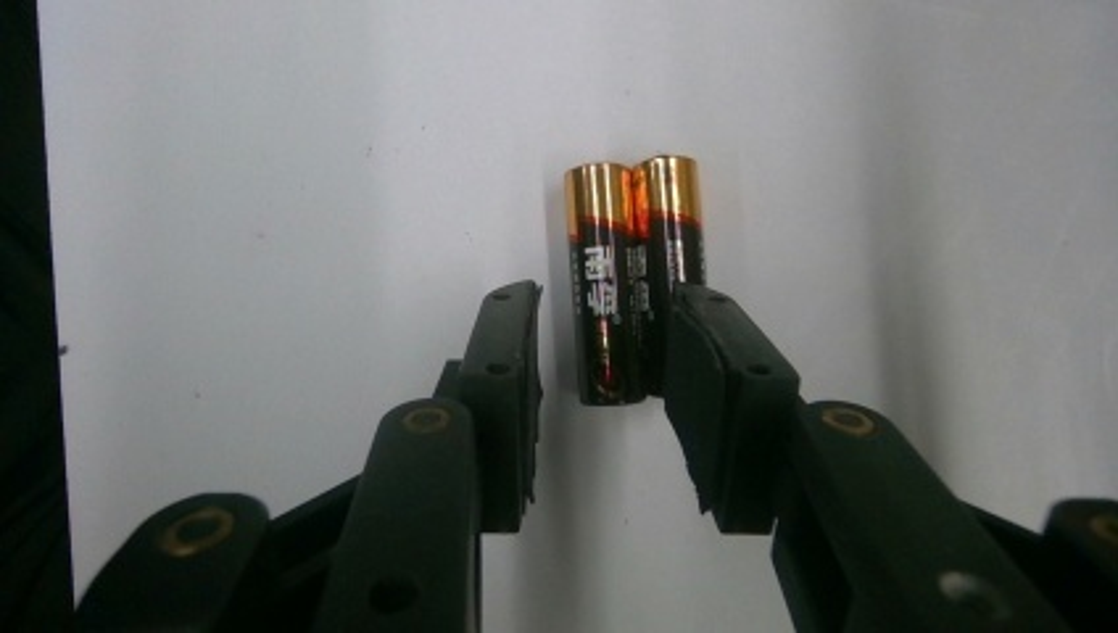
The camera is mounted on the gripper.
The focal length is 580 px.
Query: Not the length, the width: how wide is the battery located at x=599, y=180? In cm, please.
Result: Approximately 1.2 cm.
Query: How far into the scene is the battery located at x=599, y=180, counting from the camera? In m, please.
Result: Approximately 0.118 m.
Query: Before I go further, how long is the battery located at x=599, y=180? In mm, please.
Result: Approximately 48 mm.
